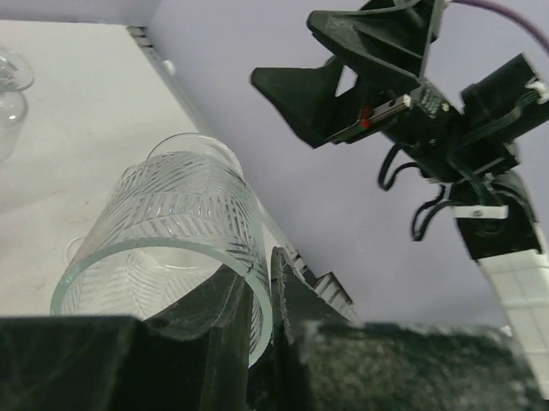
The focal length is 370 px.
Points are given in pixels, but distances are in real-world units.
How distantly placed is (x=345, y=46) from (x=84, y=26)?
73.5cm

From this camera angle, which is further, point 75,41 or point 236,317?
point 75,41

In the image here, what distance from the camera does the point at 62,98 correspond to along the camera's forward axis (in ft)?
2.106

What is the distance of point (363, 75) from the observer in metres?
0.243

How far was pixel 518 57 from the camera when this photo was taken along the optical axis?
27.9 cm

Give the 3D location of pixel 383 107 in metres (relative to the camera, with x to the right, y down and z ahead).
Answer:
(0.080, -0.072, 0.271)

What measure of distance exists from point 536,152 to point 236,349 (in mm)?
720

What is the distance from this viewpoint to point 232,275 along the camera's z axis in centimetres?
10.6

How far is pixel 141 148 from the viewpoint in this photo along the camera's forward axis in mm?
700

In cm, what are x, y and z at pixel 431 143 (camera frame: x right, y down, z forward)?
(13.1, -5.2, 31.0)

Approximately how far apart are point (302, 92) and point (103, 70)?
59.2 centimetres

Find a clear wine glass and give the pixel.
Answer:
(171, 223)

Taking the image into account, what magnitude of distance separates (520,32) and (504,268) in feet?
1.419

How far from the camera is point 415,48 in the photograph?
0.819ft

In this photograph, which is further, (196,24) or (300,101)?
(196,24)

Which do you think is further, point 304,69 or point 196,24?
point 196,24

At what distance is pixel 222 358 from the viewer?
0.199 ft

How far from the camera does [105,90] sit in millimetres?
714
